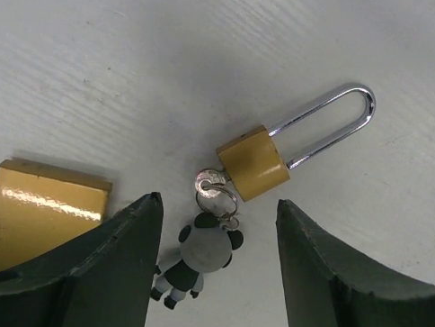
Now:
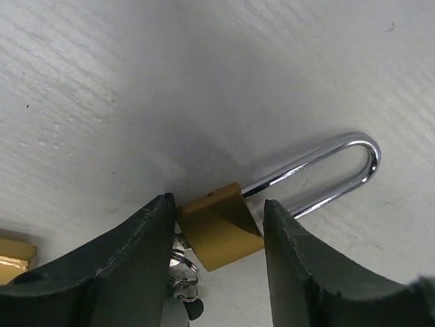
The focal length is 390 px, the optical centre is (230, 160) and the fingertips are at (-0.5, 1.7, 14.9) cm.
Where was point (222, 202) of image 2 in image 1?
[253, 142]
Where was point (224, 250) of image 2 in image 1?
[256, 182]
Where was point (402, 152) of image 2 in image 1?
[395, 96]
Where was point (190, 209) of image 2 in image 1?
[228, 147]
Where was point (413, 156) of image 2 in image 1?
[405, 99]
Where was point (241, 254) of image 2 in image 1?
[270, 185]
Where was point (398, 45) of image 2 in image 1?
[384, 9]
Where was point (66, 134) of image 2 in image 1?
[136, 90]
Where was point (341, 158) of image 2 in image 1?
[345, 102]
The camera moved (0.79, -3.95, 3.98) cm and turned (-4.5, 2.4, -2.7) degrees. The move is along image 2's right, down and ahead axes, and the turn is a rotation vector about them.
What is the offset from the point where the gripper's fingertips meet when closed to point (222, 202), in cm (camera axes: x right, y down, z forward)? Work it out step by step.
In image 1: (253, 142)
Lens distortion: small
Without the rotation = (253, 142) rotated by (4.5, -2.4, 2.7) degrees = (238, 112)
Disparity in y = 112 - 202 = -90 px
Pixels from centre = 112 - 160 = -48 px
Depth = (focal length * move down - pixels from centre * move ahead) / disparity = (390 * (-3.95) - (-48) * 3.98) / (-90) = (-1540.5 - (-191.04)) / (-90) = -1349.46 / (-90) = 15.0 cm
Right of the camera = (x - centre x) * depth / focal length = (222 - 230) * 15.0 / 390 = -0.3 cm
Down from the camera = (y - centre y) * depth / focal length = (202 - 160) * 15.0 / 390 = 1.6 cm
Offset = (right, down, depth) - fingertips = (-0.3, 1.6, 15.0) - (-0.5, 1.7, 14.9) = (0.2, -0.1, 0.1) cm
Between the fingers? yes
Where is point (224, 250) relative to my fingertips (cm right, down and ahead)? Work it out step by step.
In image 1: (256, 182)
Lens distortion: small
Without the rotation = (256, 182) rotated by (4.5, -2.4, 2.7) degrees = (239, 152)
Disparity in y = 152 - 250 = -98 px
Pixels from centre = 152 - 160 = -8 px
Depth = (focal length * move down - pixels from centre * move ahead) / disparity = (390 * (-3.95) - (-8) * 3.98) / (-98) = (-1540.5 - (-31.84)) / (-98) = -1508.66 / (-98) = 15.4 cm
Right of the camera = (x - centre x) * depth / focal length = (224 - 230) * 15.4 / 390 = -0.2 cm
Down from the camera = (y - centre y) * depth / focal length = (250 - 160) * 15.4 / 390 = 3.6 cm
Offset = (right, down, depth) - fingertips = (-0.2, 3.6, 15.4) - (-0.5, 1.7, 14.9) = (0.3, 1.9, 0.5) cm
Between the fingers? maybe
